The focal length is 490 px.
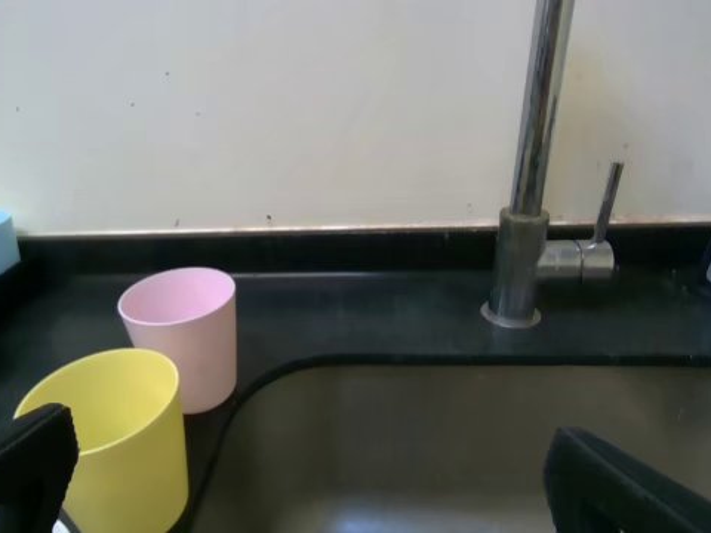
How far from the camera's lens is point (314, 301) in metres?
0.46

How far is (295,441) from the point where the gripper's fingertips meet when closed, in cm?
26.3

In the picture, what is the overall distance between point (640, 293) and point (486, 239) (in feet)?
0.50

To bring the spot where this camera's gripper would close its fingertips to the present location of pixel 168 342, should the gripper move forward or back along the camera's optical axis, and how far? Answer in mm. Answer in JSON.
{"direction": "forward", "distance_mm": 193}

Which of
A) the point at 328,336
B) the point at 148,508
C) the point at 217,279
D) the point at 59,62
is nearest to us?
the point at 148,508

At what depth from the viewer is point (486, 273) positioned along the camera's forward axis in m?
0.52

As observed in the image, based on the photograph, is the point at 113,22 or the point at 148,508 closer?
the point at 148,508

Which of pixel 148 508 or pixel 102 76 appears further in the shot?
pixel 102 76

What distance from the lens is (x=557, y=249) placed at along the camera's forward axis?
0.43m

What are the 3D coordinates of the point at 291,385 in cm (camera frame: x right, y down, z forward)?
(-5.0, 9.1, 36.5)

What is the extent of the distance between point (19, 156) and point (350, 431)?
446 millimetres

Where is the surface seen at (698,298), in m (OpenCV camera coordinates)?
(0.324, 0.030, 0.491)

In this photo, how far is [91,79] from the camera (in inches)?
18.18

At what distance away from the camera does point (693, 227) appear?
0.53 m

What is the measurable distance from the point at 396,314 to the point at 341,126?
19.7cm

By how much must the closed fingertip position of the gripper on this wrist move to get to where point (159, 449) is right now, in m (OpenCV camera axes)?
(-0.082, 0.049, 0.119)

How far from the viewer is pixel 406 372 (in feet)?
1.30

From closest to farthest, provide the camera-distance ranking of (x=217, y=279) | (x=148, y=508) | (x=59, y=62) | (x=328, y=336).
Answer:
(x=148, y=508)
(x=217, y=279)
(x=328, y=336)
(x=59, y=62)

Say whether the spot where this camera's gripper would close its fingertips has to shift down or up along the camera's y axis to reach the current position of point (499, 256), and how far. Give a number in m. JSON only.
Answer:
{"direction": "up", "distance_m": 0.044}

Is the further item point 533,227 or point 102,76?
point 102,76

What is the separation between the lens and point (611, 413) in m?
0.38

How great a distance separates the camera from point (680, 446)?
13.65 inches

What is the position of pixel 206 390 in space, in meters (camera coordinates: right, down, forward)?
(-0.101, 0.084, 0.321)

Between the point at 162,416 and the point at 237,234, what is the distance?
0.30m

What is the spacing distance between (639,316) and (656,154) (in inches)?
7.14

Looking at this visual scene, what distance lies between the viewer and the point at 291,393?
14.36 inches

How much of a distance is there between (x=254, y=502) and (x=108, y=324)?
23.6 centimetres
